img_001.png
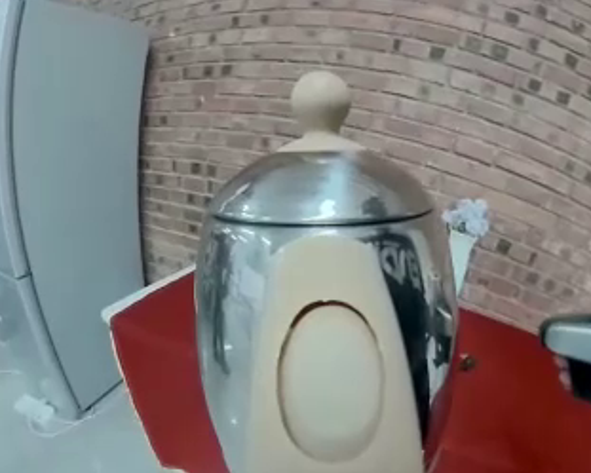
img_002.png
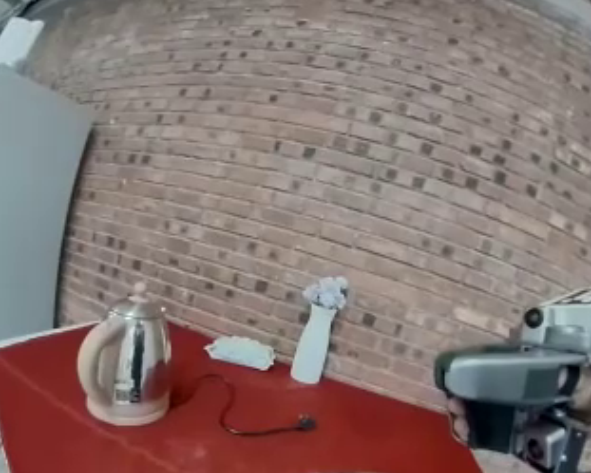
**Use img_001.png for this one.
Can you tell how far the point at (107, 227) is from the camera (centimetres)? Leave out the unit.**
107.7

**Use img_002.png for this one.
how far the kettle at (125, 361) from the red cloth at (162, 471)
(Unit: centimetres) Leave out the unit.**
19.0

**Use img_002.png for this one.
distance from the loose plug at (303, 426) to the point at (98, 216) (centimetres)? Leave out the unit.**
124.0

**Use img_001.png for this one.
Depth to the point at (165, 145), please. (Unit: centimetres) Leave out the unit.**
117.2

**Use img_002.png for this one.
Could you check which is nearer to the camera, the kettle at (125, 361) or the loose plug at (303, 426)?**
kettle

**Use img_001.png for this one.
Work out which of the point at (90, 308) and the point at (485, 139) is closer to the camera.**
point at (485, 139)

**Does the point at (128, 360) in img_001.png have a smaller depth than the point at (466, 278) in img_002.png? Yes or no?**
Yes.

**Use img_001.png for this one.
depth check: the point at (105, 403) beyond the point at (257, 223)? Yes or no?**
Yes.

